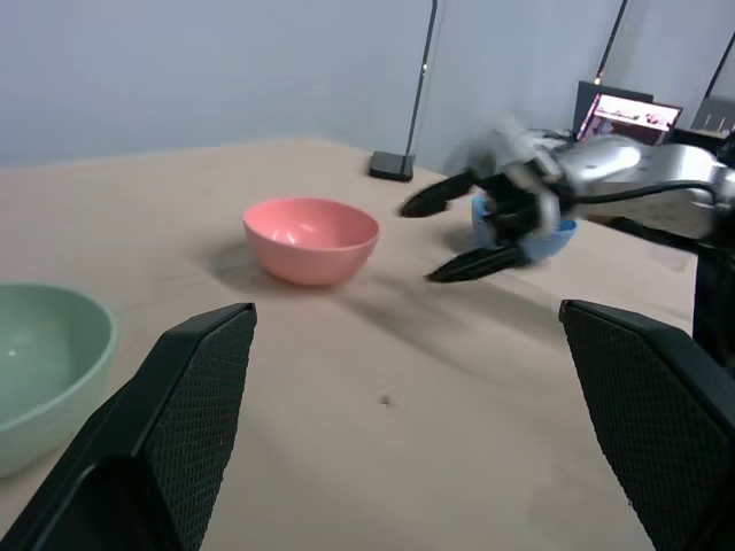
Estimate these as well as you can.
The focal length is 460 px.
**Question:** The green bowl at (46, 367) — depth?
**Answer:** About 26.7 centimeters.

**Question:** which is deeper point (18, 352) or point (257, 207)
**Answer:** Farther: point (257, 207)

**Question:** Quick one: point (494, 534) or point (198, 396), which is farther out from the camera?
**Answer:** Farther: point (494, 534)

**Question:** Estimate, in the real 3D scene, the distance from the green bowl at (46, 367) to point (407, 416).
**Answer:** They're about 22.1 centimeters apart.

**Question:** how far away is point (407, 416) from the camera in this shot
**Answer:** I'd say 28.9 centimeters.

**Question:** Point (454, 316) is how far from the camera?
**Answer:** It's 40.5 centimeters away.

